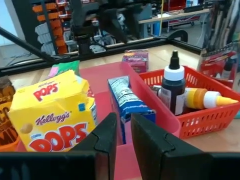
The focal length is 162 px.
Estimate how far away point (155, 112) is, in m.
0.18
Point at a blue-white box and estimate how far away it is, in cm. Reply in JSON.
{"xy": [127, 100], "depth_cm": 20.5}
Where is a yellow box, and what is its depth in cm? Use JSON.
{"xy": [59, 120], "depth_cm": 13.9}
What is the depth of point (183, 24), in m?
3.39
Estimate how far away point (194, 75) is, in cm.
30.2
